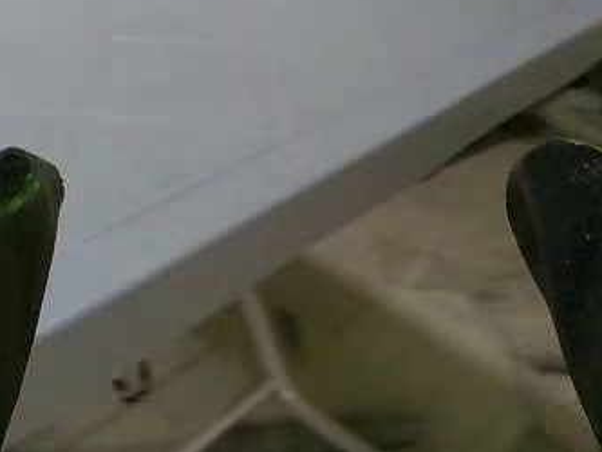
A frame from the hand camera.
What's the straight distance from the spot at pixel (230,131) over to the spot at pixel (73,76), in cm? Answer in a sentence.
The distance from the spot at pixel (230,131) to the spot at pixel (73,76) is 11.7 cm.
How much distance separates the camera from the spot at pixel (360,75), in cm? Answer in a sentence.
The range from the camera to the spot at pixel (360,75) is 43.4 cm.
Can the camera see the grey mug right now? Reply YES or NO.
NO
